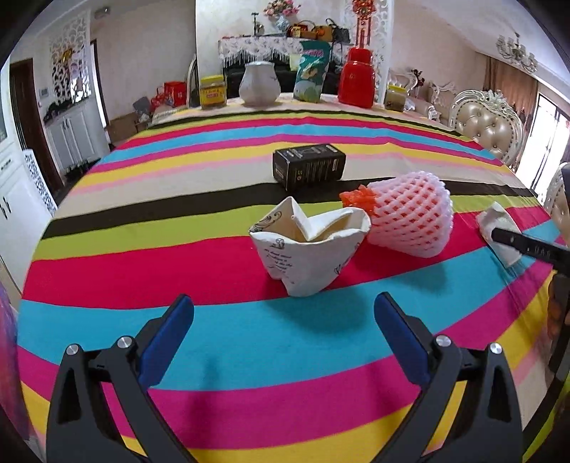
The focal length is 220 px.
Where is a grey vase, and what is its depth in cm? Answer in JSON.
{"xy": [258, 84], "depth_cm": 52.0}
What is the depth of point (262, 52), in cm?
166.4
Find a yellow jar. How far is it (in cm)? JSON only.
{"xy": [213, 93], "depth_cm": 55.0}
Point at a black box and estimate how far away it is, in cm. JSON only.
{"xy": [309, 166], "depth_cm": 24.5}
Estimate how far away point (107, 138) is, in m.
2.38
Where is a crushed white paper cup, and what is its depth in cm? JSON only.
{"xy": [310, 246], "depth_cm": 12.3}
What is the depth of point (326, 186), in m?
0.27
